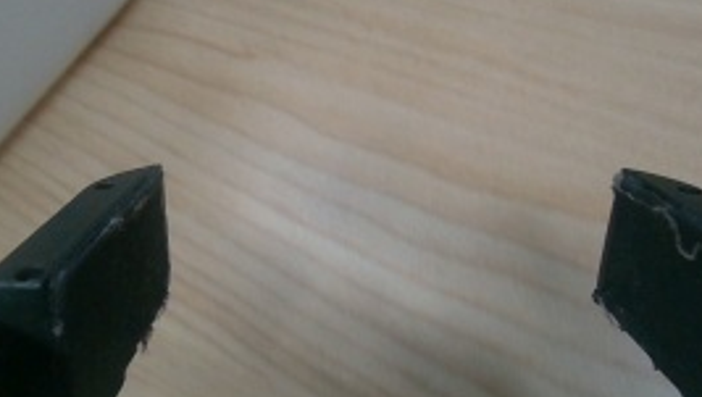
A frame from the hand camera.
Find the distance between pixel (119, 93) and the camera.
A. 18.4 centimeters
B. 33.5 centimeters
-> A
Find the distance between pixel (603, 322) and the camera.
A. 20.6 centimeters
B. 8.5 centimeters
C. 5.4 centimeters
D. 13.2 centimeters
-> D
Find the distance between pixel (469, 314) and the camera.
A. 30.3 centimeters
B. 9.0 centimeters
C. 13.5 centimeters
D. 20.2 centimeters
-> C
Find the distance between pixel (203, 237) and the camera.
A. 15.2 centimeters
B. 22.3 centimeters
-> A
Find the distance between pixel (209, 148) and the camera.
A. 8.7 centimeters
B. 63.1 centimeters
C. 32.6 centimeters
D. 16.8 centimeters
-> D
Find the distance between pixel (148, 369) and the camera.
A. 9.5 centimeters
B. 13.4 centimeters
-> B
